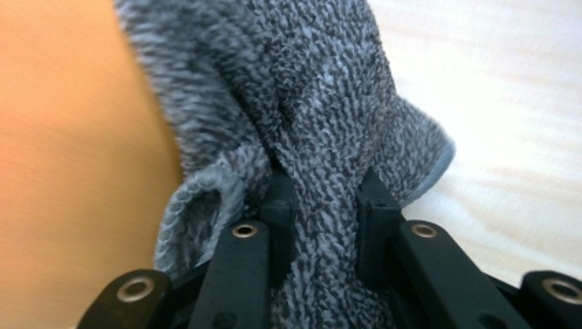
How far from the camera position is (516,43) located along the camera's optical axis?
171mm

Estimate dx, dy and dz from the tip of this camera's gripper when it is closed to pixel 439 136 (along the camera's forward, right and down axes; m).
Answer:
(0.006, 0.051, -0.018)

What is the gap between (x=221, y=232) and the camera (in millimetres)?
70

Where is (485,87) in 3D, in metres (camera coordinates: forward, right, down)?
(0.159, 0.104, -0.042)

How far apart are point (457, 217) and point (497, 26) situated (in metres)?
0.124

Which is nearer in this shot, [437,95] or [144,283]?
[144,283]

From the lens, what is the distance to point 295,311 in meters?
0.075

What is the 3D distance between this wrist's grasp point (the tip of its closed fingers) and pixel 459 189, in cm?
7.3

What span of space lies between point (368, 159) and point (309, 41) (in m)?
0.039

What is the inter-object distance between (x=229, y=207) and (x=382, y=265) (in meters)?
0.043

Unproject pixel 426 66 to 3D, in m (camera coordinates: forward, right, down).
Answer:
(0.165, 0.075, -0.054)

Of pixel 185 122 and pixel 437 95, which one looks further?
pixel 437 95

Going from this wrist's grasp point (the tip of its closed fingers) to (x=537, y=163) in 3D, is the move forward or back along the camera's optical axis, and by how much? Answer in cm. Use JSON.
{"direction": "forward", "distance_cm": 2.9}

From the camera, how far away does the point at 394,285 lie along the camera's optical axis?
0.239 feet

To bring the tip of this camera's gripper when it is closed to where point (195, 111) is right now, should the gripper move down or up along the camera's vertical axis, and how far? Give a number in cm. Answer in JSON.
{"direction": "up", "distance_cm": 2.1}

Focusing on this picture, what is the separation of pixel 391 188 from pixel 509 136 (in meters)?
0.087

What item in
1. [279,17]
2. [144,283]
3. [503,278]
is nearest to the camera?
[144,283]

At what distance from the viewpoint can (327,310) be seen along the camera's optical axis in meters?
0.076

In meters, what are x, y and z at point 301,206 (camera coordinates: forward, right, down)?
(0.082, 0.003, 0.012)

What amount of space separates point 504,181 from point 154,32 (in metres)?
0.154

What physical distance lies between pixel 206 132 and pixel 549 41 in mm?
204

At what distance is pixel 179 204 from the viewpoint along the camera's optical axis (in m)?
0.082

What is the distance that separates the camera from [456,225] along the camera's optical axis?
0.131 meters

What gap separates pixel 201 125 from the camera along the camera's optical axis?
8.1cm

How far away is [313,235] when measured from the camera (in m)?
0.079

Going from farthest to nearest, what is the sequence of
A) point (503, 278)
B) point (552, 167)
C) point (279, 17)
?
point (552, 167) > point (503, 278) > point (279, 17)

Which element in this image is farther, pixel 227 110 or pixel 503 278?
pixel 503 278
